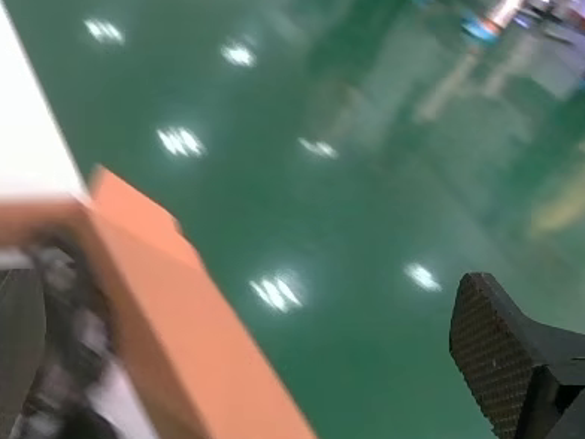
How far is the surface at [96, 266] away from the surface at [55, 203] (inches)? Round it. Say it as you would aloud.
two inches
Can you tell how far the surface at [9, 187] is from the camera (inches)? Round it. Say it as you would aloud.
twenty-two inches
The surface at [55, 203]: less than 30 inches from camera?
yes
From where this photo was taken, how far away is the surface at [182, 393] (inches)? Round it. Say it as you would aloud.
seventeen inches
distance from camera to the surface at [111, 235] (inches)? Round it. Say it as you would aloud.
nineteen inches
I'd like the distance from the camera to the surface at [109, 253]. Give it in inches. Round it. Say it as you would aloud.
nineteen inches
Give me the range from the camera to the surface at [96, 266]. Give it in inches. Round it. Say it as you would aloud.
nineteen inches
